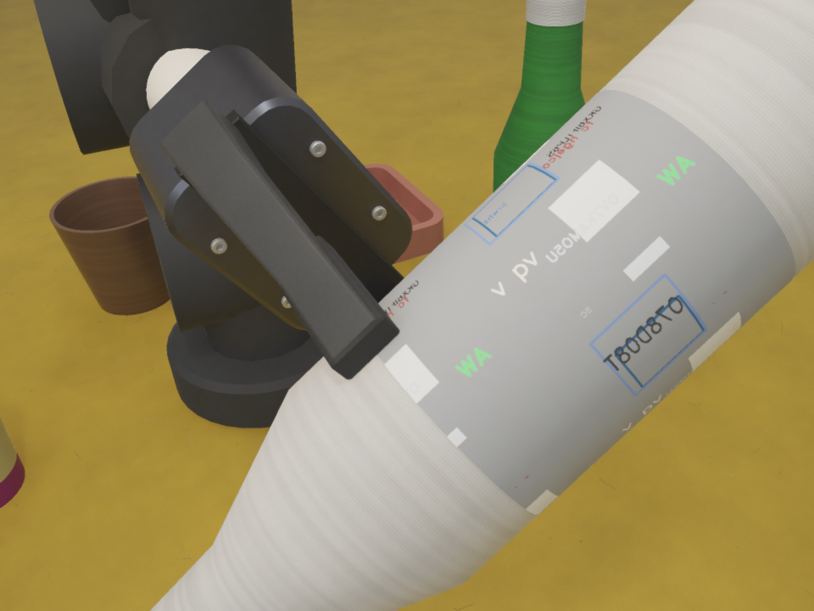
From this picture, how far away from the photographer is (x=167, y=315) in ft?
1.881

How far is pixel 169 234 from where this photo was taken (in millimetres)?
403

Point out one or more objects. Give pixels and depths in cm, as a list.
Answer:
- cup (112, 252): 53.3 cm

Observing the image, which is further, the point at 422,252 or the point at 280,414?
the point at 422,252

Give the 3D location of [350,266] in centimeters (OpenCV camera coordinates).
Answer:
(-1.9, -1.3, 26.1)

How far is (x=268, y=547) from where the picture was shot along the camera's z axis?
0.164 meters

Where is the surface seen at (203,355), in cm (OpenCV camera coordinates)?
(-12.4, 3.1, 47.6)

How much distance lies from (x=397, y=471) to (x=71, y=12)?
11.35 inches

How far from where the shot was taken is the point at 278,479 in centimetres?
16.5

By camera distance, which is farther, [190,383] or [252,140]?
[190,383]

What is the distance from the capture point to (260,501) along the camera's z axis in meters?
0.168

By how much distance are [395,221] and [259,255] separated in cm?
9.5

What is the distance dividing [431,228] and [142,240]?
0.216 m

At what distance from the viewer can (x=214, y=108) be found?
0.676 ft

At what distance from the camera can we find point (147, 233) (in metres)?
0.539

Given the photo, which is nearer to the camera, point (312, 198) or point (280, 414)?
point (280, 414)

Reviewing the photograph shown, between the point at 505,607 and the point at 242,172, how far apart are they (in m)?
0.264

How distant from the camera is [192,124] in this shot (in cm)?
20.5
